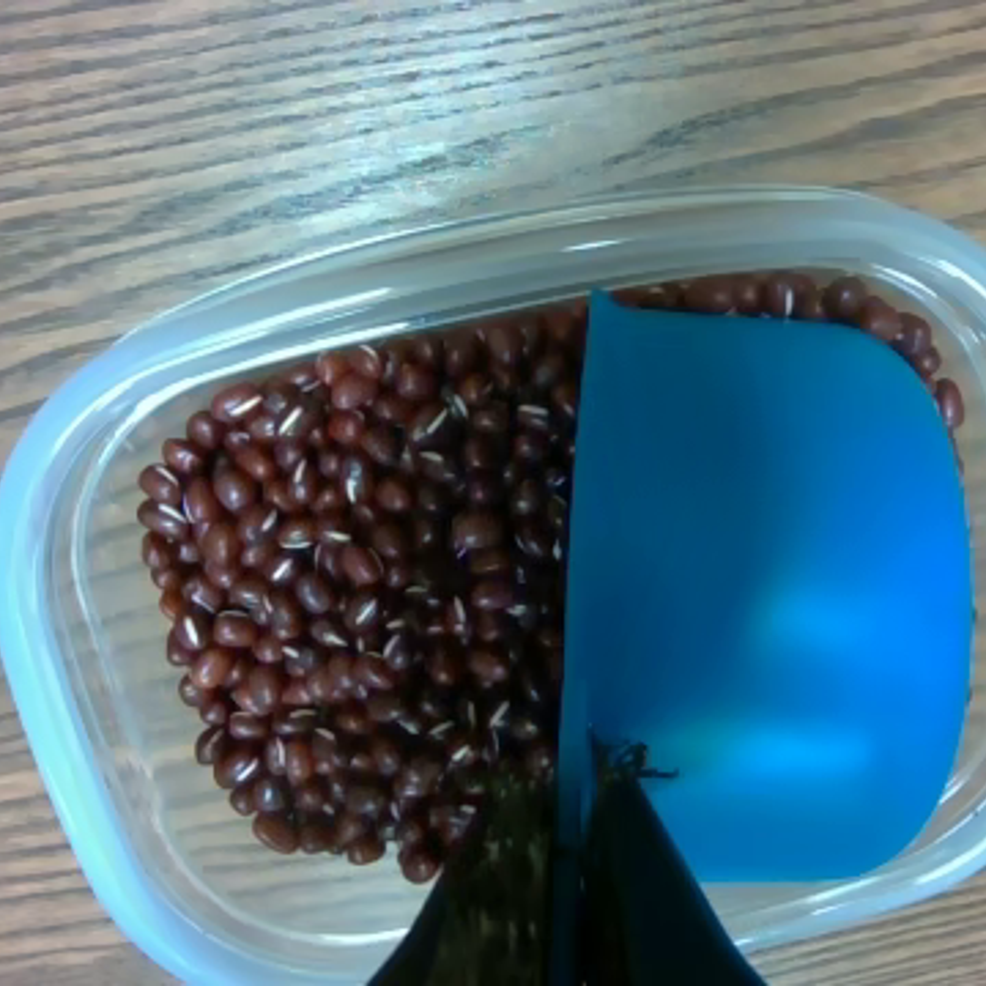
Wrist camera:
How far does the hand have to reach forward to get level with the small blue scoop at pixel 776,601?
For the fingertips to be even with the small blue scoop at pixel 776,601, the arm must advance 1.9 centimetres.
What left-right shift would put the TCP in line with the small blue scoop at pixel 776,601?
Centering the tool tip on the small blue scoop at pixel 776,601 calls for a sideways translation of 2.2 centimetres to the right.
